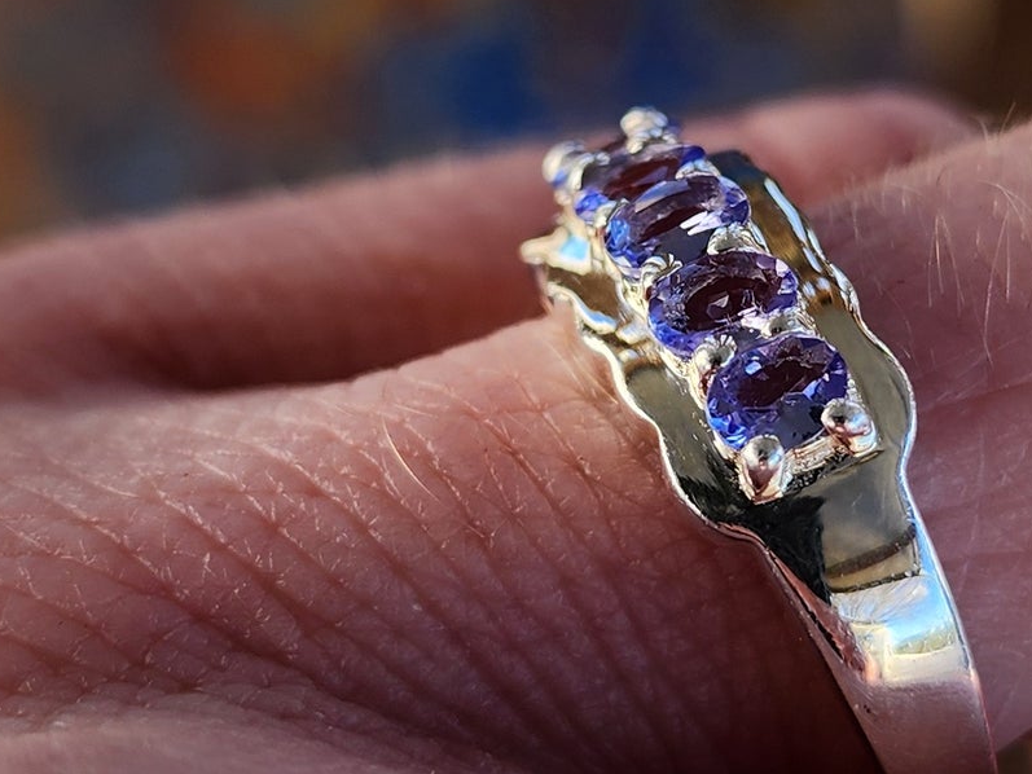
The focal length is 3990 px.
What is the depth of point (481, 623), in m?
0.096
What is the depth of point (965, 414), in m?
0.098
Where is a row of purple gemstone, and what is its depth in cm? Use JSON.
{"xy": [714, 289], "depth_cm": 9.9}
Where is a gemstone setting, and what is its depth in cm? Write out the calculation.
Pixel: (705, 300)
Edges: (576, 141), (838, 461)
Span in the image = √((838 − 576)² + (461 − 141)²) = 414 px
Real span ≈ 1.0 cm
Depth = focal length × real span ÷ span in the image = 3990 × 1.0 ÷ 414 = 9.6 cm
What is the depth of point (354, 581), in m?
0.096
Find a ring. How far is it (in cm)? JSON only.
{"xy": [773, 425], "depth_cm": 9.5}
